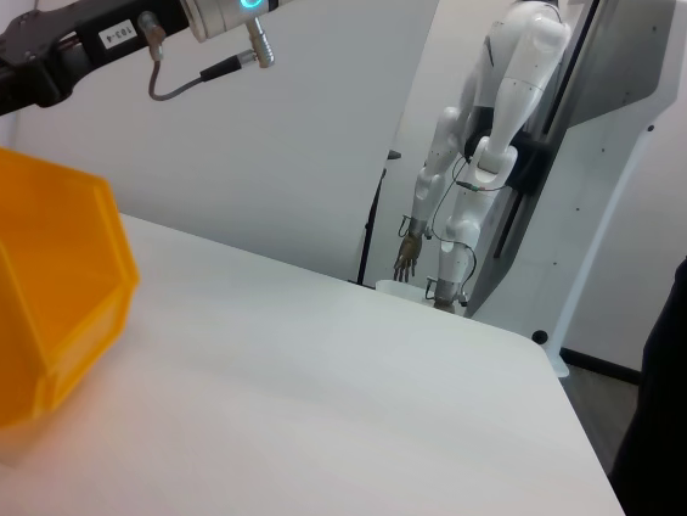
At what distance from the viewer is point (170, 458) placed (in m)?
0.422

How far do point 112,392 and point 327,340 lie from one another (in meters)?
0.216

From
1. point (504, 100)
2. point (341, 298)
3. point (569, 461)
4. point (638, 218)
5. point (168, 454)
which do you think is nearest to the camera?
point (168, 454)

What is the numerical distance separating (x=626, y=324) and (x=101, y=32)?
2610mm

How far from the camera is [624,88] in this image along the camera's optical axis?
73.42 inches

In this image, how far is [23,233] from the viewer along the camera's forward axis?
47.4cm

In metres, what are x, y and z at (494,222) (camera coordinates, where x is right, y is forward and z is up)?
(0.408, 2.024, 0.098)

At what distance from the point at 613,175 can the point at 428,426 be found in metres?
1.526

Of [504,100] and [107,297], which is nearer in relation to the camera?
[107,297]

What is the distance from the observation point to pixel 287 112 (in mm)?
788

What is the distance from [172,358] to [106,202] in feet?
0.409

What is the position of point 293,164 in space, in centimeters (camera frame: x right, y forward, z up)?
(-5.4, 80.6, 10.2)

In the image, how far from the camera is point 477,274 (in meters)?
2.045

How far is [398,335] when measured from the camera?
2.270 ft

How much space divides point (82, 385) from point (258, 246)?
0.387 meters

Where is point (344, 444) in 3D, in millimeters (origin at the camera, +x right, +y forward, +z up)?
(1, 489, -123)

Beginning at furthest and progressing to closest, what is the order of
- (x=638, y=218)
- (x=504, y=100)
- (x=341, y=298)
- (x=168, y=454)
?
1. (x=638, y=218)
2. (x=504, y=100)
3. (x=341, y=298)
4. (x=168, y=454)

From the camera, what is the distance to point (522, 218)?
6.464ft

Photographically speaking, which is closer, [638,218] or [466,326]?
[466,326]

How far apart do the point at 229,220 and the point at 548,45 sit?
3.796ft

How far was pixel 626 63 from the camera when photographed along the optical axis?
185.5cm

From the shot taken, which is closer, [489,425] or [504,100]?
[489,425]

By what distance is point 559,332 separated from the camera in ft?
6.660
